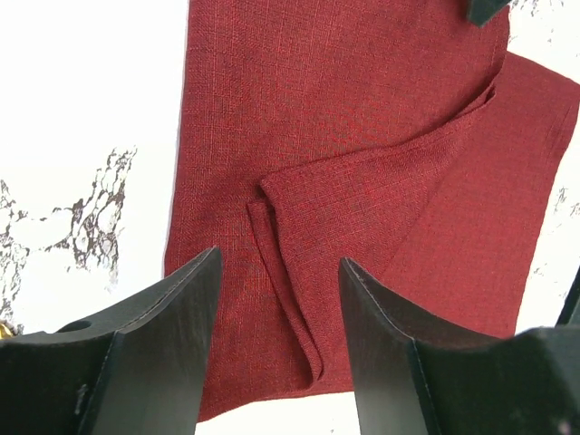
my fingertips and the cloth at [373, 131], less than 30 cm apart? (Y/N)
Y
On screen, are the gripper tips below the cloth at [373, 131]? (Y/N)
Y
